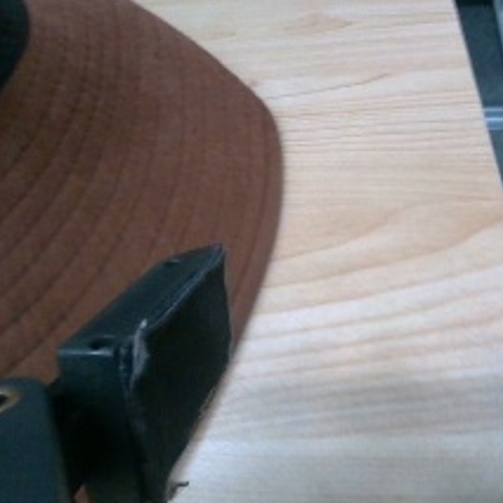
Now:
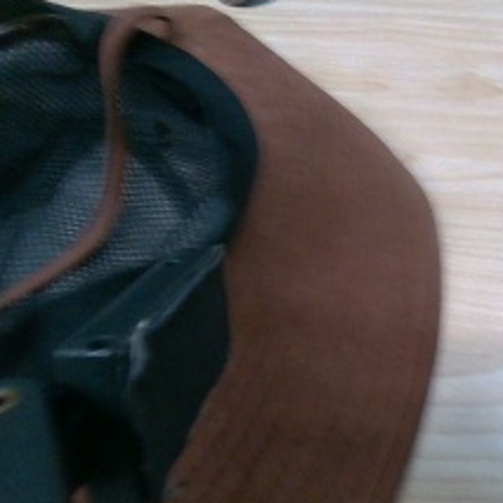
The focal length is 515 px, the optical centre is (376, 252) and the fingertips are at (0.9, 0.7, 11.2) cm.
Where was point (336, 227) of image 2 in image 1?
[154, 127]
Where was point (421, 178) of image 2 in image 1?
[266, 97]
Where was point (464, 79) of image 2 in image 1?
[311, 18]
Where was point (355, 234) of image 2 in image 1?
[177, 133]
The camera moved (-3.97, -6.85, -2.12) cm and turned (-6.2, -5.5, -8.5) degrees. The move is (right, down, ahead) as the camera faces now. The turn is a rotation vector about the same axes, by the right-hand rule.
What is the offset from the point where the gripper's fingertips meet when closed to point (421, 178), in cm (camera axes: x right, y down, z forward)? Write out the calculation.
Match in image 1: (266, 97)
Lens distortion: small
With the camera's turn undone = (266, 97) rotated by (6.2, 5.5, 8.5) degrees = (342, 25)
Shift in y = 25 - 178 = -153 px
Pixels from centre = 25 - 252 = -227 px
Depth = (focal length * move down - pixels from centre * move ahead) / shift = (515 * (-6.85) - (-227) * (-2.12)) / (-153) = (-3527.75 - 481.24) / (-153) = -4008.99 / (-153) = 26.2 cm
Right of the camera = (x - centre x) * depth / focal length = (421 - 376) * 26.2 / 515 = 2.3 cm
Down from the camera = (y - centre y) * depth / focal length = (178 - 252) * 26.2 / 515 = -3.8 cm
From the fingertips = (right, down, depth) - fingertips = (2.3, -3.8, 26.2) - (0.9, 0.7, 11.2) = (1.4, -4.5, 15.0) cm
Between the fingers? no
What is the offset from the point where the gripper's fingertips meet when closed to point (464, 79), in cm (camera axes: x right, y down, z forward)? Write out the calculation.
Match in image 1: (311, 18)
Lens distortion: small
With the camera's turn undone = (311, 18) rotated by (6.2, 5.5, 8.5) degrees = (400, -55)
Shift in y = -55 - 79 = -134 px
Pixels from centre = -55 - 252 = -307 px
Depth = (focal length * move down - pixels from centre * move ahead) / shift = (515 * (-6.85) - (-307) * (-2.12)) / (-134) = (-3527.75 - 650.84) / (-134) = -4178.59 / (-134) = 31.2 cm
Right of the camera = (x - centre x) * depth / focal length = (464 - 376) * 31.2 / 515 = 5.3 cm
Down from the camera = (y - centre y) * depth / focal length = (79 - 252) * 31.2 / 515 = -10.5 cm
From the fingertips = (right, down, depth) - fingertips = (5.3, -10.5, 31.2) - (0.9, 0.7, 11.2) = (4.4, -11.2, 20.0) cm
Between the fingers? no
